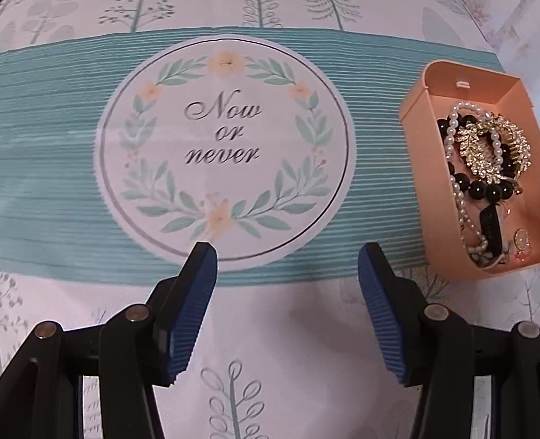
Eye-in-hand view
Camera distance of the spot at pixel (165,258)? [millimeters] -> 212 mm
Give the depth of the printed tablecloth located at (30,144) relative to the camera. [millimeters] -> 222 mm
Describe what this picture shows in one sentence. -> Two black gripper fingers reach in from the bottom over a tablecloth with a leafy print, teal stripes and a round design reading "Now or never", with a peach-coloured box of beaded jewelry at the right.
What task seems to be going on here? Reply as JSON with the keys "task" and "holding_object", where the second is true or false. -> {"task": "unclear, possibly handling jewelry in the box on the table", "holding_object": false}
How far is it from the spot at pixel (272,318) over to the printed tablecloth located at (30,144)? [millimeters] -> 239 mm
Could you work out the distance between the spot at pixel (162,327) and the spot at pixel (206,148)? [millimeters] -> 176 mm
